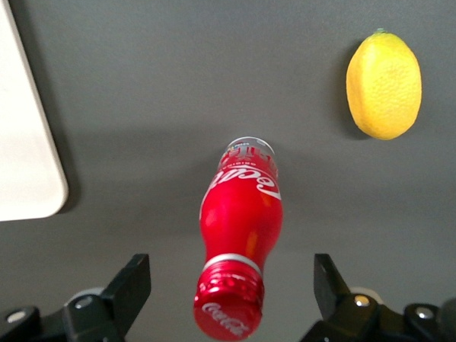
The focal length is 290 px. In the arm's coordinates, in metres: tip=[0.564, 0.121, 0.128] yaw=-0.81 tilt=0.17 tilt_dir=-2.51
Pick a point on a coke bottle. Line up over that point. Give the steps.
Coke bottle: pixel (237, 234)
Where the gripper would land: (228, 260)
Gap right in the image ≈ 0.007 m
Gap up in the image ≈ 0.023 m
Image right, in the arm's axes = (cos(yaw), sin(yaw)) = (cos(-0.81), sin(-0.81)) = (0.689, -0.724)
Image up, in the arm's axes = (-sin(yaw), cos(yaw)) = (0.724, 0.689)
Move = gap right × image right + gap up × image up = 0.007 × (0.689, -0.724) + 0.023 × (0.724, 0.689) = (0.021, 0.011) m
Goal = tip + move = (0.564, 0.121) + (0.021, 0.011) = (0.585, 0.132) m
Distance to move = √(0.021² + 0.011²) = 0.024 m
Lined up to begin with (within 0.02 m)? 0.024 ≥ 0.02, so no
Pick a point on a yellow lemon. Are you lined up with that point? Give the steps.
Yellow lemon: pixel (383, 84)
Where the gripper would land: (228, 260)
Gap right in the image ≈ 0.110 m
Gap up in the image ≈ 0.084 m
Image right, in the arm's axes = (cos(yaw), sin(yaw)) = (cos(-0.81), sin(-0.81)) = (0.689, -0.724)
Image up, in the arm's axes = (-sin(yaw), cos(yaw)) = (0.724, 0.689)
Move = gap right × image right + gap up × image up = 0.110 × (0.689, -0.724) + 0.084 × (0.724, 0.689) = (0.137, -0.022) m
Goal = tip + move = (0.564, 0.121) + (0.137, -0.022) = (0.701, 0.099) m
Distance to move = √(0.137² + (-0.022)²) = 0.139 m
Lined up (within 0.02 m)? 0.139 ≥ 0.02, so no
